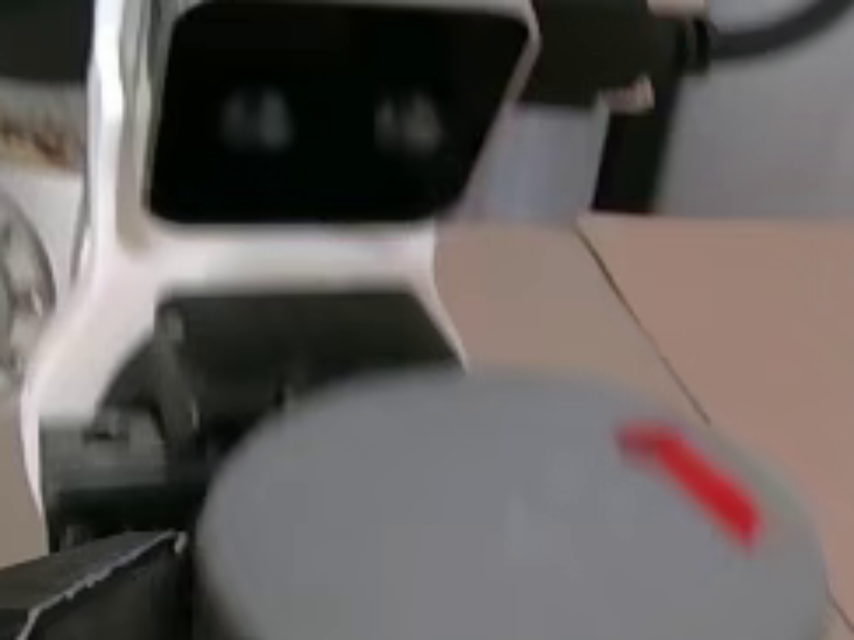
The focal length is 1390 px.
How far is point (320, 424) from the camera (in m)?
0.11
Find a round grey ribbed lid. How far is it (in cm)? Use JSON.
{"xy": [523, 606], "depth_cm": 9.8}
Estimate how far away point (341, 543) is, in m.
0.10
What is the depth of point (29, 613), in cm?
7.7
